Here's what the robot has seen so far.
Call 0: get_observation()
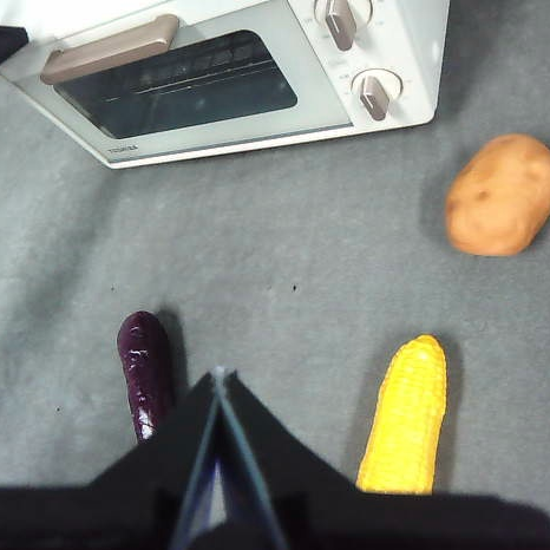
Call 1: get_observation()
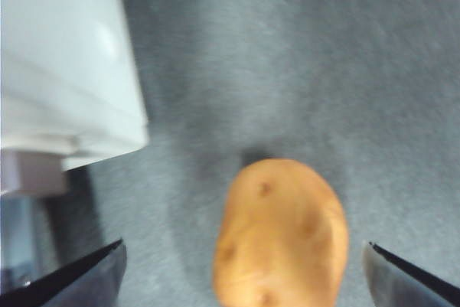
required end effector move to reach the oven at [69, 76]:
Left 6.5 centimetres, then up 6.3 centimetres, then forward 1.5 centimetres.
